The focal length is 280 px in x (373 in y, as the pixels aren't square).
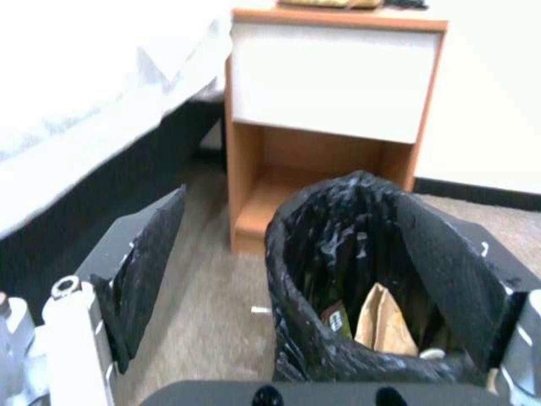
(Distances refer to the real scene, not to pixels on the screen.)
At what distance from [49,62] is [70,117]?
39mm

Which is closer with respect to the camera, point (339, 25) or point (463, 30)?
point (339, 25)

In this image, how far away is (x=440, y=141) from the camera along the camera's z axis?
0.896m

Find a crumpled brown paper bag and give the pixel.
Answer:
[383, 327]

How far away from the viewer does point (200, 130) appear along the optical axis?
2.236 feet

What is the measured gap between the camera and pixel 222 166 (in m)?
1.081

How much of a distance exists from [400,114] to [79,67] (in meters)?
0.495

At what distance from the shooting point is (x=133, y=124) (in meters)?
0.343

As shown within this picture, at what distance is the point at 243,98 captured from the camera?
557mm

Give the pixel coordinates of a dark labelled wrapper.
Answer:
[336,321]

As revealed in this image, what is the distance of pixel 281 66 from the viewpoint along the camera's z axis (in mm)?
518

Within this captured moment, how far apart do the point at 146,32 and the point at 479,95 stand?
0.943 metres

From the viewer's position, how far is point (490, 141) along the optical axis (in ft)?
2.838

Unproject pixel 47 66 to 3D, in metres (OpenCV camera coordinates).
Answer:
(-0.185, -0.085, 0.226)

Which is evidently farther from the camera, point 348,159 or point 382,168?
point 348,159

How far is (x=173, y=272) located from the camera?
26.84 inches

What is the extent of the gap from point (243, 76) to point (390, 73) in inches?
10.71

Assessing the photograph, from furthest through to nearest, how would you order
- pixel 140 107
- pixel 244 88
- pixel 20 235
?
pixel 244 88 → pixel 140 107 → pixel 20 235

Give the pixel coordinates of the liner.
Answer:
(315, 294)

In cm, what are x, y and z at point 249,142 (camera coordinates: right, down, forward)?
(-5.5, -12.2, 74.3)
